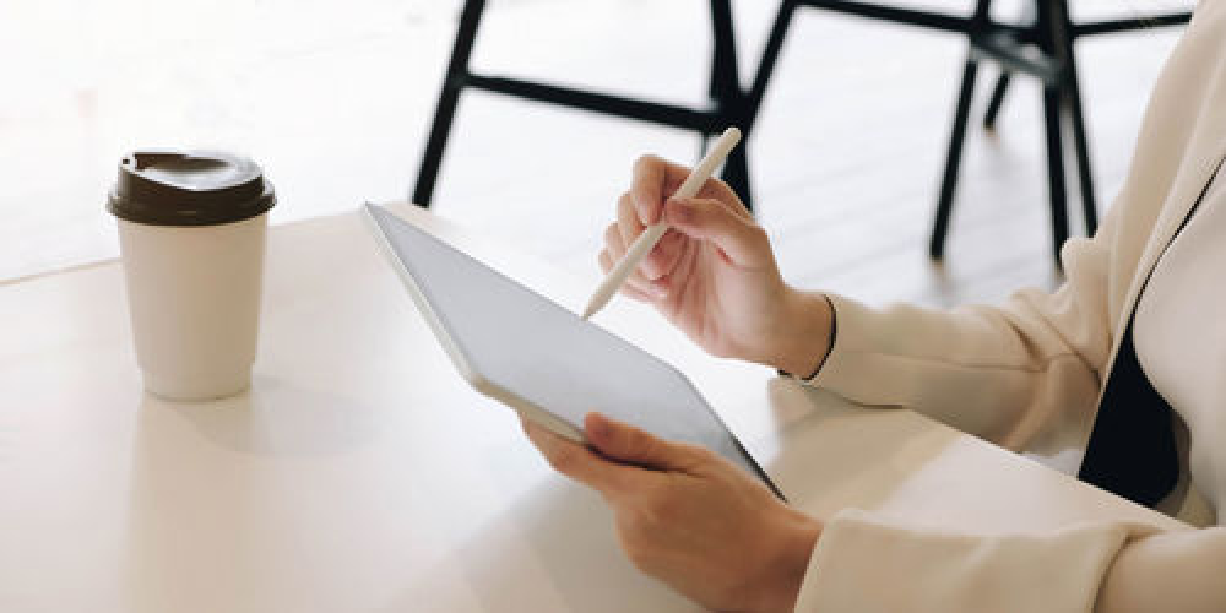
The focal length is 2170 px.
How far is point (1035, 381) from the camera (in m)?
1.34
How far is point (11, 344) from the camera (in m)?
1.25
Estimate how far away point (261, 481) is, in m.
1.14
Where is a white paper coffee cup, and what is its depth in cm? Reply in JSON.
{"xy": [192, 268], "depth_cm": 116.8}
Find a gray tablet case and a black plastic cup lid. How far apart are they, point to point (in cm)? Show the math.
Gray tablet case: pixel (543, 351), depth ~ 111.4 cm
Black plastic cup lid: pixel (190, 187), depth ~ 114.9 cm
Offset across the image ~ 20.7 cm
Depth offset = 114.9 - 111.4 = 3.5 cm
Total distance = sqrt(offset across the image**2 + depth offset**2) = sqrt(20.7**2 + 3.5**2) = 21.0 cm
